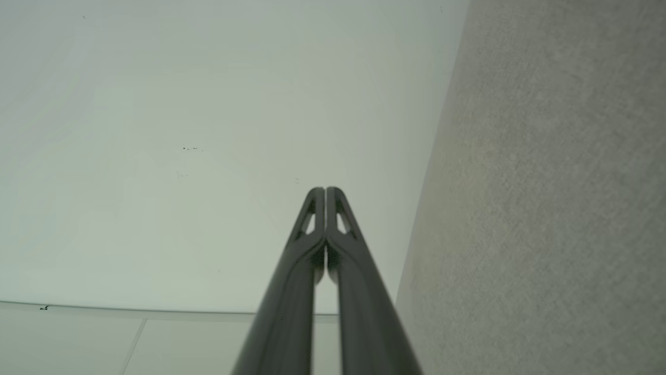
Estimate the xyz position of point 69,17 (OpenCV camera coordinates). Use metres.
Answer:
(-0.508, -0.327, 0.506)

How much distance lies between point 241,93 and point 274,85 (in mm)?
75

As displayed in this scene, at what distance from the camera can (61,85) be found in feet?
1.929

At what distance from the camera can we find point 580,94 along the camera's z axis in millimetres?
163

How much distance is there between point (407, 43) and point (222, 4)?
0.344 m

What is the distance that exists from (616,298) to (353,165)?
22.63 inches

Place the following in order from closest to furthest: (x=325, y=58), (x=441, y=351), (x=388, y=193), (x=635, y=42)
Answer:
(x=635, y=42)
(x=441, y=351)
(x=325, y=58)
(x=388, y=193)

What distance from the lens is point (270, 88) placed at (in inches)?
23.25

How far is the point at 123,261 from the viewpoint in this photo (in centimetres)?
95.2

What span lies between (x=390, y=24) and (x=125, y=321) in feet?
4.249

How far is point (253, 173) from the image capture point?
0.726 metres

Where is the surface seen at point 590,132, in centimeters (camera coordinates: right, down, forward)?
(14.0, -3.0, 15.7)

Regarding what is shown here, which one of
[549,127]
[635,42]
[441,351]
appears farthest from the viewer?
[441,351]

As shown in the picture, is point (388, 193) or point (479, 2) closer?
point (479, 2)

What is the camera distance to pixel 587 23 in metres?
0.156

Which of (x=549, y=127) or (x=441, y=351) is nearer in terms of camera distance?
(x=549, y=127)

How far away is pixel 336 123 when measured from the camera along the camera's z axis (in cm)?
63.5

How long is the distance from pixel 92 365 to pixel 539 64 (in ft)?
4.123

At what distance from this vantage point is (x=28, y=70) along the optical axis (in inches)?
22.39

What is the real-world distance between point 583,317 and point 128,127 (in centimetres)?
81.6

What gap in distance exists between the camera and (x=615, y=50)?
0.462ft

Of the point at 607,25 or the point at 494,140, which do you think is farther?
the point at 494,140

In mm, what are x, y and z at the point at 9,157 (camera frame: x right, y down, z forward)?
(-868, -78, 704)
